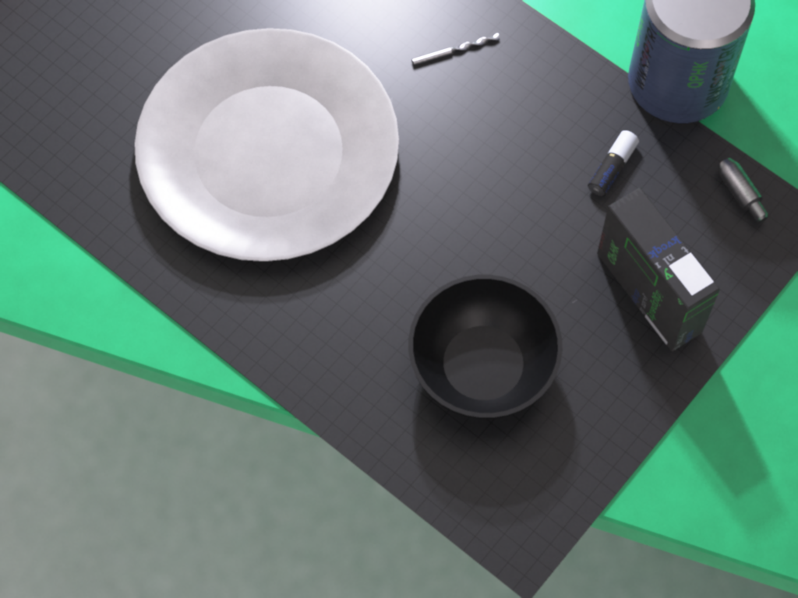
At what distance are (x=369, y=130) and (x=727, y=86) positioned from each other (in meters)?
0.26

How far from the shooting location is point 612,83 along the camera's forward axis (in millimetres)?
1270

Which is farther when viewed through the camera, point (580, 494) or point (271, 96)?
point (271, 96)

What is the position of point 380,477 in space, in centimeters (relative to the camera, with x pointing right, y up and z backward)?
(-1.2, -11.8, -115.2)

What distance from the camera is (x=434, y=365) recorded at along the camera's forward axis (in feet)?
3.85

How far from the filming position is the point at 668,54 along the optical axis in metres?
1.18

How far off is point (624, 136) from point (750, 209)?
4.03 inches

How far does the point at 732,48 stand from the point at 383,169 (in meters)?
0.25

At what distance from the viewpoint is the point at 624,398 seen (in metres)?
1.17

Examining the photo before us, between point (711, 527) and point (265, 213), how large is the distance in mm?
375

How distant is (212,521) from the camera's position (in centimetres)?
202.3

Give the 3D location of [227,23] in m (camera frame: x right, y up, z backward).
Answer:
(-0.128, 0.205, -1.293)

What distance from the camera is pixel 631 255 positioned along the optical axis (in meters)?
1.16

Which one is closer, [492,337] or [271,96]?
[492,337]

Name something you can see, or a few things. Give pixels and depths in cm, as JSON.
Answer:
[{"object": "box", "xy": [656, 269], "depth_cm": 113.0}, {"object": "can", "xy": [687, 56], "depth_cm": 117.0}]

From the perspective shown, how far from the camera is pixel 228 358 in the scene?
1.19 m

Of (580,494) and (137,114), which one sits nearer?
(580,494)

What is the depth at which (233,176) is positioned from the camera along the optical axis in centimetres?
123.7
